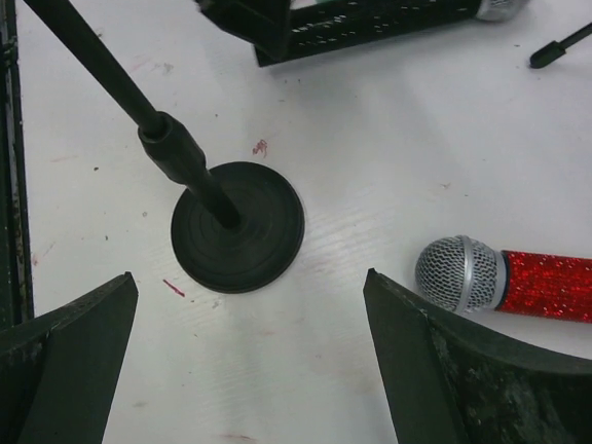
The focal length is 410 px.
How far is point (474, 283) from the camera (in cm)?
23.7
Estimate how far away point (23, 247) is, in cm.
38.1
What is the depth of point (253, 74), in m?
0.381
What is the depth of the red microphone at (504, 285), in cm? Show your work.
Physical size ≈ 3.7 cm
Edge pixels: (502, 311), (507, 251)
Size in the image = √((507 − 502)² + (311 − 251)²) = 60 px
Depth = focal length × physical size / size in the image = 410 × 3.7 / 60 = 25.3 cm
